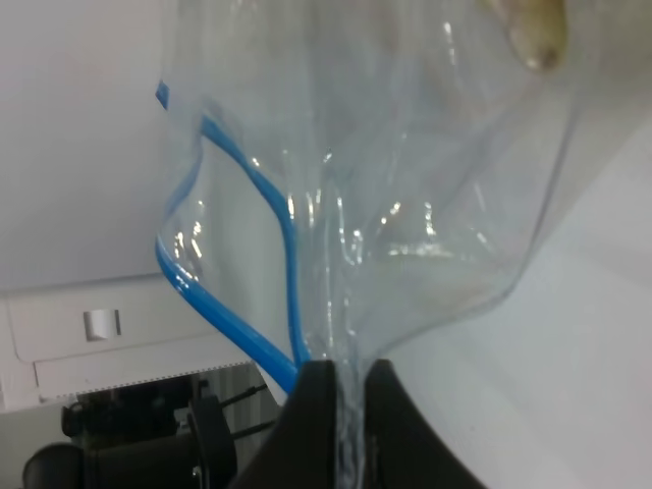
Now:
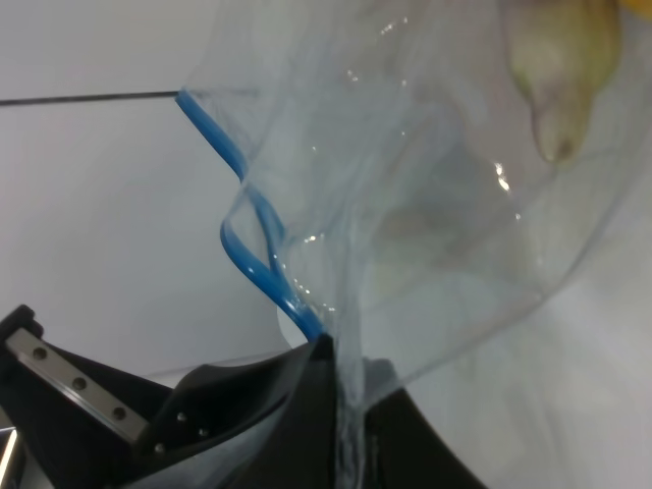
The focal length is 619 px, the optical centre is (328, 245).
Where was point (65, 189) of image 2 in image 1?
out of view
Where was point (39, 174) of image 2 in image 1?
out of view
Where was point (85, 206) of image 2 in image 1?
out of view
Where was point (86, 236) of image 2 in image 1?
out of view
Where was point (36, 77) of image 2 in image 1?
out of view
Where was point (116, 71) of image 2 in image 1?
out of view
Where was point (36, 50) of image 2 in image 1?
out of view
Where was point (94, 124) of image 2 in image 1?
out of view
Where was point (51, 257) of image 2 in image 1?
out of view
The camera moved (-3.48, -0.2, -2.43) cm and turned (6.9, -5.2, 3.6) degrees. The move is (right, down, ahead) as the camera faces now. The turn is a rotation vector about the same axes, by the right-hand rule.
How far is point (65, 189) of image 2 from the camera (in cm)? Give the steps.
Match in image 1: out of view, so can't triangulate
Depth ~ 59.9 cm
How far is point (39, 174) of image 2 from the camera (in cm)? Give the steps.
Match in image 1: out of view, so can't triangulate
Depth ~ 58.3 cm
